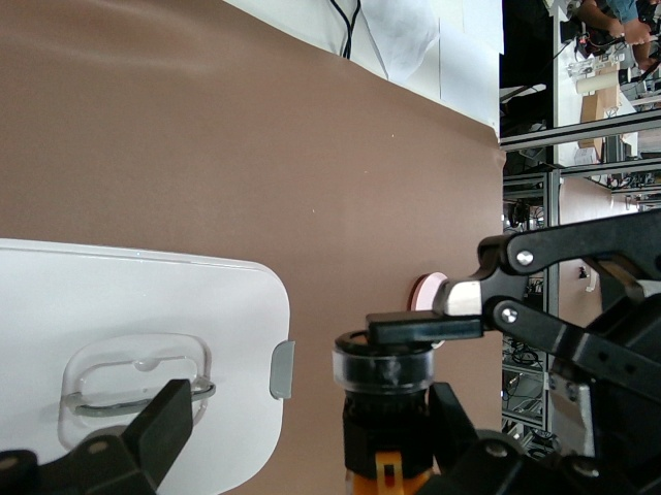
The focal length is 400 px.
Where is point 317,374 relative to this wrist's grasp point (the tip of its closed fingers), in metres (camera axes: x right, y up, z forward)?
(-0.018, -0.152, 0.531)

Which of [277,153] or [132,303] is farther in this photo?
[277,153]

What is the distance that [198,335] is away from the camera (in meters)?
0.376

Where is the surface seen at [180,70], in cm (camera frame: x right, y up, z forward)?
(-19.9, 23.5, 51.4)

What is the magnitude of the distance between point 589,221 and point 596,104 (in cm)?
224.7

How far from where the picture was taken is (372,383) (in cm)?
13.7

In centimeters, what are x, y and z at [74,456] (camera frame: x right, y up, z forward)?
(-6.7, -5.3, 10.2)

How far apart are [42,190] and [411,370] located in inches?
17.31

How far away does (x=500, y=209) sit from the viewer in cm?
125.5

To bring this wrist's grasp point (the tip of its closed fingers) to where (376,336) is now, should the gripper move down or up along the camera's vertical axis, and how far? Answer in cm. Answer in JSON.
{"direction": "up", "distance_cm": 3.2}

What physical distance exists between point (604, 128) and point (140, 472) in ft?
4.300

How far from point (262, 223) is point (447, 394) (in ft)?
1.651

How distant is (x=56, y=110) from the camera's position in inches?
16.47

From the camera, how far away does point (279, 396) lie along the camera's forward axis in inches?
17.38

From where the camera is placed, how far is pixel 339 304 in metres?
0.732

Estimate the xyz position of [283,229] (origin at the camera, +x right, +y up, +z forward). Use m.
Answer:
(-0.080, 0.036, 0.638)

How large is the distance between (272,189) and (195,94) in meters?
0.170

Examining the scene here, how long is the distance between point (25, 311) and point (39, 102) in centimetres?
24.9

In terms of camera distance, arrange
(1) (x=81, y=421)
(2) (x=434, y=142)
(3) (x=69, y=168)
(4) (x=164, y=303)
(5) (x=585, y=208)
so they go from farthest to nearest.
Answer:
(5) (x=585, y=208), (2) (x=434, y=142), (3) (x=69, y=168), (4) (x=164, y=303), (1) (x=81, y=421)

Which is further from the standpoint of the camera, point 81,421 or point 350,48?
point 350,48

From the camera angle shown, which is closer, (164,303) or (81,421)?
(81,421)

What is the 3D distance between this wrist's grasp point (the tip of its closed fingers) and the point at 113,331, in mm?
231

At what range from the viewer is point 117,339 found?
324 mm

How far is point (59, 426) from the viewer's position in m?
0.295

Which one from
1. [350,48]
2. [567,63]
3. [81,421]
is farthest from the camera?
[567,63]

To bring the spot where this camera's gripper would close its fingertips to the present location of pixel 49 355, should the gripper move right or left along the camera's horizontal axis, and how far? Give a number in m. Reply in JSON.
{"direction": "left", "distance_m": 0.198}

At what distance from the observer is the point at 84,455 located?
0.102m
